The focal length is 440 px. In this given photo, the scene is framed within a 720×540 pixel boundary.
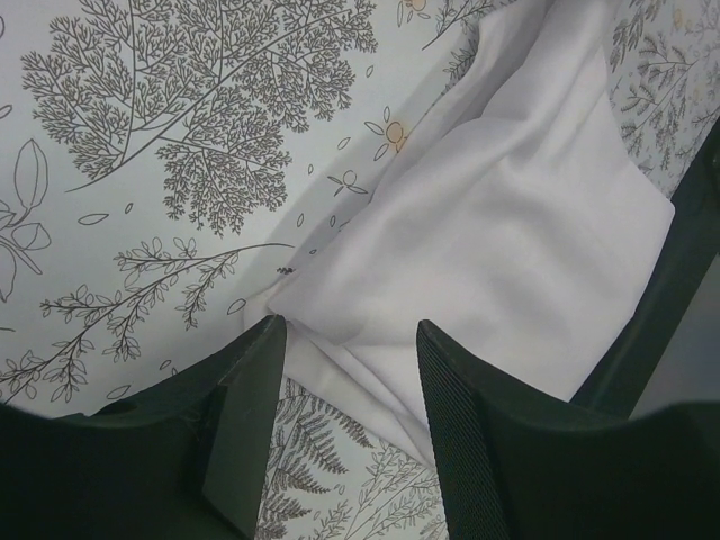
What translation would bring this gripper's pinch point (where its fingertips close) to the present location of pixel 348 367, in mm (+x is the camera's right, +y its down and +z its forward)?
(0, 22, 42)

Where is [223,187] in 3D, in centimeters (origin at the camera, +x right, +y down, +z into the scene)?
(-4.8, -3.2, 16.4)

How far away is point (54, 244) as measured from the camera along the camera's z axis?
0.456 feet

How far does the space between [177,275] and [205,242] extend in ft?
0.051

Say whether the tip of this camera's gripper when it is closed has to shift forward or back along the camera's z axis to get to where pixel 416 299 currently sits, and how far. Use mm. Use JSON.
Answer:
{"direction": "forward", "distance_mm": 44}

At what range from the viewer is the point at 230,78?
0.158 metres

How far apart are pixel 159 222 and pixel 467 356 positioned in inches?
4.47

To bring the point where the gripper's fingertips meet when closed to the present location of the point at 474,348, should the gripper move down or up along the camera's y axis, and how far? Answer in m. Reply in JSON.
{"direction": "down", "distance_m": 0.020}

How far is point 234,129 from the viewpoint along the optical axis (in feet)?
0.532

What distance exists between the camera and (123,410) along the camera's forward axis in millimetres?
73

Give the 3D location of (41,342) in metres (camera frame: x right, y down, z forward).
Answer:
(-0.101, 0.022, 0.142)

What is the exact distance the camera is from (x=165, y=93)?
0.148 metres

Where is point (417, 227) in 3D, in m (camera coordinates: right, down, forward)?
(0.026, -0.018, 0.172)

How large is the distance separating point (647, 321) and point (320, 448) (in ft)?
1.048

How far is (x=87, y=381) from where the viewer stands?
0.151 m

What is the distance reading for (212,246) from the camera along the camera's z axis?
6.53 inches

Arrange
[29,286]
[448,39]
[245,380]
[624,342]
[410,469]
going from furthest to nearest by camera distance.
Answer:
1. [624,342]
2. [410,469]
3. [448,39]
4. [29,286]
5. [245,380]

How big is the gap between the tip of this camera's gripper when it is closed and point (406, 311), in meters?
0.047

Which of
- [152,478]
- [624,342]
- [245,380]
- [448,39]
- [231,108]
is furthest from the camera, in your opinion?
[624,342]

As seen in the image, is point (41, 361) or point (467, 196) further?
point (467, 196)

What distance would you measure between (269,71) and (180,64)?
3.2 centimetres

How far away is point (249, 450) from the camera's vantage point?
103 mm

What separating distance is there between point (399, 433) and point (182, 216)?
0.159m

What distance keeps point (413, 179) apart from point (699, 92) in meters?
0.336

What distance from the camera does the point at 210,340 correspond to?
0.172 metres

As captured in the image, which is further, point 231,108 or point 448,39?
point 448,39
